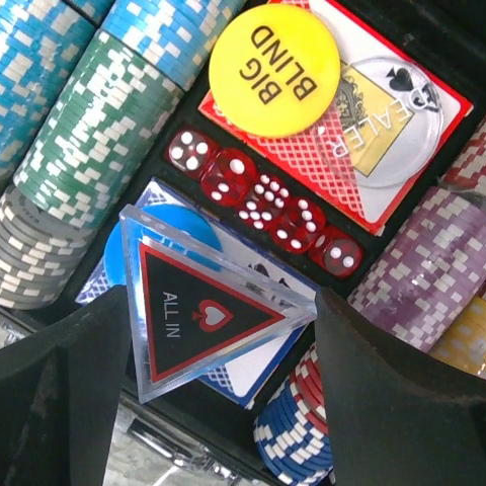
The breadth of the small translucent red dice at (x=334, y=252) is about 2.1 cm.
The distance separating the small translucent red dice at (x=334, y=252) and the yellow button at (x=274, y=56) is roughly 8.3 cm.
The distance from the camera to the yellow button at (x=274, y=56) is 16.6 cm.
